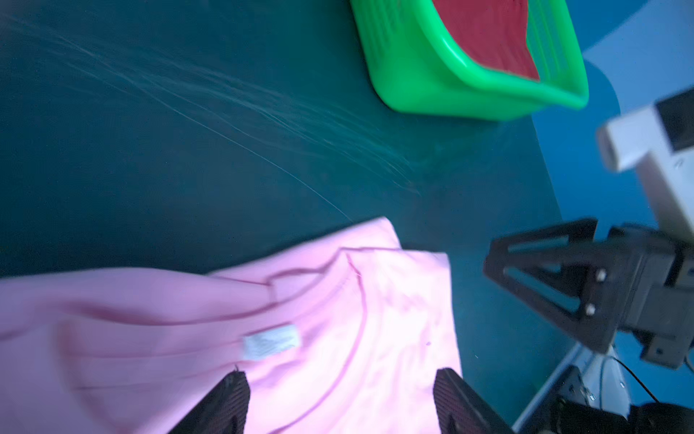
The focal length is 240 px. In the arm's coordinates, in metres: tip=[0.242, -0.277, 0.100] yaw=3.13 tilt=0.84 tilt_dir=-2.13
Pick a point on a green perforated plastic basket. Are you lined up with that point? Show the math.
Green perforated plastic basket: pixel (427, 79)
Going straight down, the gripper lands at: (283, 334)
Gap right in the picture ≈ 0.100 m
Gap up in the picture ≈ 0.192 m
Picture right, in the arm's axes = (cos(yaw), sin(yaw)) = (cos(3.13), sin(3.13)) = (-1.000, 0.012)
Picture up, in the arm's axes = (-sin(yaw), cos(yaw)) = (-0.012, -1.000)
Move = gap right · picture right + gap up · picture up = 0.100 · (-1.000, 0.012) + 0.192 · (-0.012, -1.000) = (-0.102, -0.191) m
Target = tip + move = (0.242, -0.277) + (-0.102, -0.191) = (0.140, -0.468) m
Distance to move = √((-0.102)² + (-0.191)²) = 0.217 m
Lined up (within 0.02 m)? 0.217 ≥ 0.02, so no
